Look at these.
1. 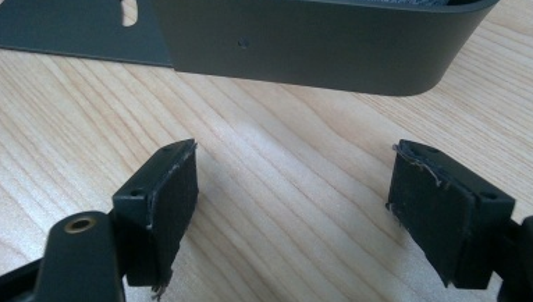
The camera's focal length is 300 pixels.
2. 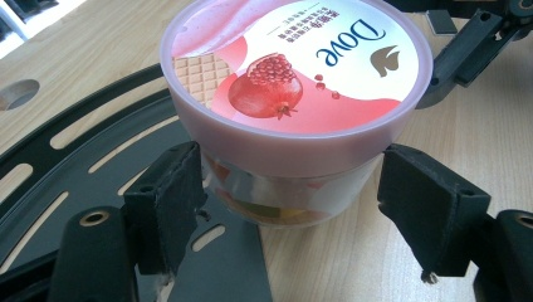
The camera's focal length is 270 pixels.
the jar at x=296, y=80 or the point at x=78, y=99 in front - the jar at x=296, y=80
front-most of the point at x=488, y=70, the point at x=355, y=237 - the point at x=355, y=237
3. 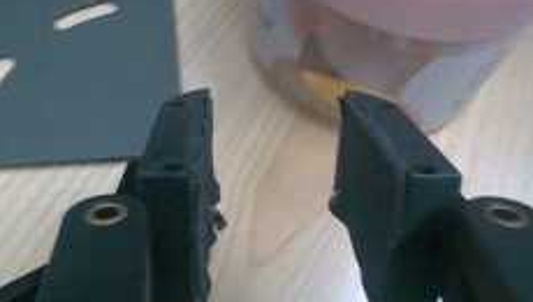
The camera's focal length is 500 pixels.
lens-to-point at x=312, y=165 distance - 0.170 metres
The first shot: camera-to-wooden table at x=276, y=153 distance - 0.115 metres
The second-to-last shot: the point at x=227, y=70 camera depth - 0.080 metres
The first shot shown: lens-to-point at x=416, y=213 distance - 0.078 metres
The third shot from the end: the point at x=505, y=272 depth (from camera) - 0.059 metres
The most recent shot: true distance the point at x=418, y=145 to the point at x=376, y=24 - 0.062 metres
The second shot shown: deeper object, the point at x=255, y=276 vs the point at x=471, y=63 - the point at x=255, y=276
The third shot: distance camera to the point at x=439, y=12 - 0.126 metres
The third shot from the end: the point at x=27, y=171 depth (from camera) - 0.111 metres
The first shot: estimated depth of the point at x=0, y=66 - 0.137 metres
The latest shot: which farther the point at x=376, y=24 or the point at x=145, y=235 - the point at x=376, y=24
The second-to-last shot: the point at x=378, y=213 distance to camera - 0.185 metres
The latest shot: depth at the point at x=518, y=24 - 0.135 metres
